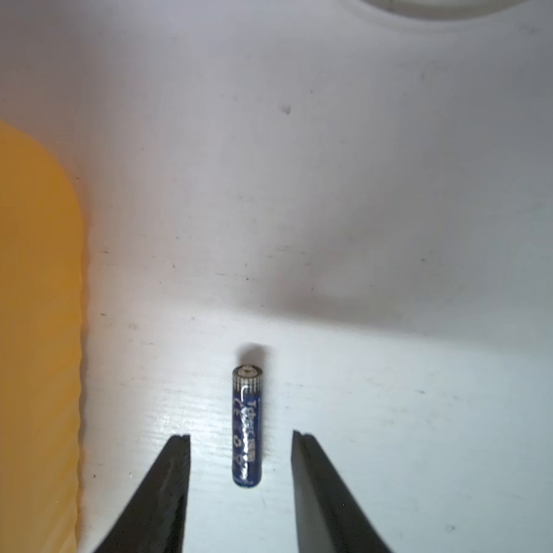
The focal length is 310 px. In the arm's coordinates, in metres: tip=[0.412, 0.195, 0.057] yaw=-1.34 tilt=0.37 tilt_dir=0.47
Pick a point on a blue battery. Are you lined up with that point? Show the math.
Blue battery: pixel (246, 426)
Where the gripper would land: (245, 396)
Error right in the image ≈ 0.001 m
Error up in the image ≈ -0.013 m
Image right, in the arm's axes = (cos(yaw), sin(yaw)) = (cos(-1.34), sin(-1.34)) = (0.229, -0.973)
Image up, in the arm's axes = (-sin(yaw), cos(yaw)) = (0.973, 0.229)
Move = error right × image right + error up × image up = 0.001 × (0.229, -0.973) + (-0.013) × (0.973, 0.229) = (-0.012, -0.004) m
Goal = tip + move = (0.412, 0.195) + (-0.012, -0.004) = (0.400, 0.191) m
Distance to move = √((-0.012)² + (-0.004)²) = 0.013 m
Lined up (within 0.02 m)? 0.013 < 0.02, so yes
